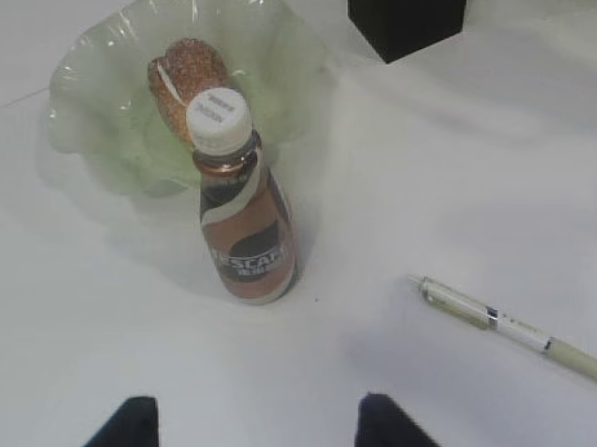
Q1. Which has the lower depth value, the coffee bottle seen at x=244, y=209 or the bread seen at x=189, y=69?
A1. coffee bottle

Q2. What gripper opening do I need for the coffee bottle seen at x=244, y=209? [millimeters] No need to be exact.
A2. 45

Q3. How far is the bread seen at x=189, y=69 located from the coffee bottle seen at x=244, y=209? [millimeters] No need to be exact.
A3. 175

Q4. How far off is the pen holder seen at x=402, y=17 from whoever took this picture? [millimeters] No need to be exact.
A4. 495

